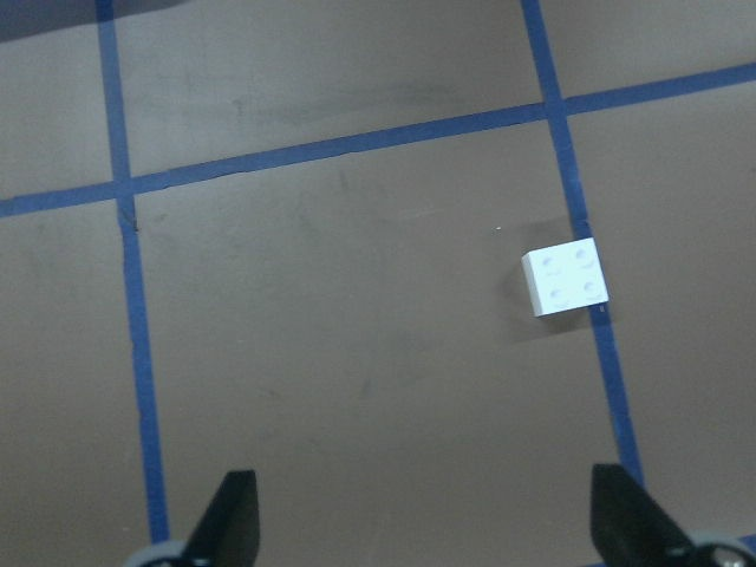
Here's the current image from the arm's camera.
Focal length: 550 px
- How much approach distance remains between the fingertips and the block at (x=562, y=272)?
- approximately 112 millimetres
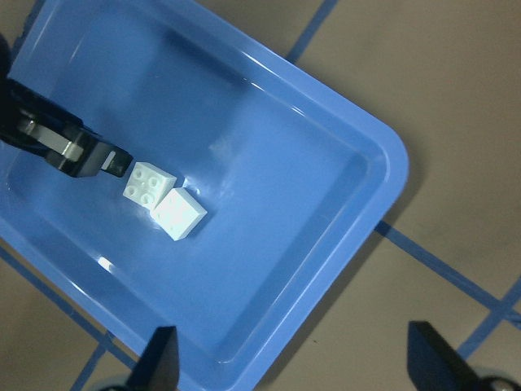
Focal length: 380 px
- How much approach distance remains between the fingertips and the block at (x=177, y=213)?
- approximately 155 millimetres
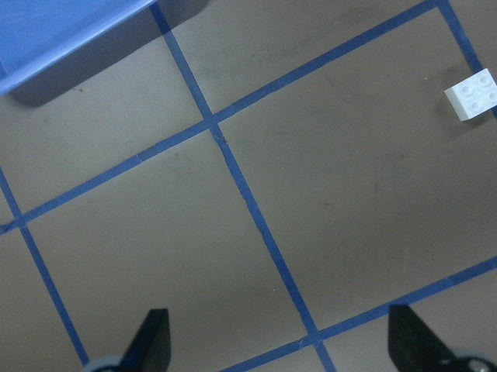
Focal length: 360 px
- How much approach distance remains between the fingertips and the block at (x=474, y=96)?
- approximately 157 millimetres
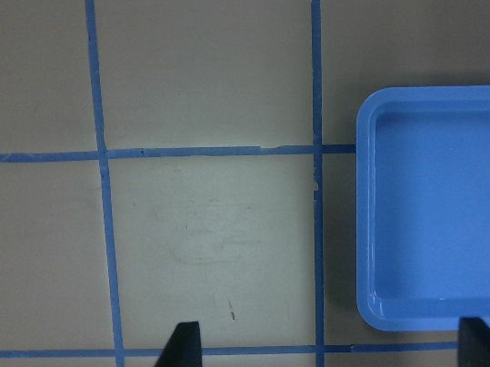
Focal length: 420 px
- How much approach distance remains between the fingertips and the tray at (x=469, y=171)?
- approximately 272 millimetres
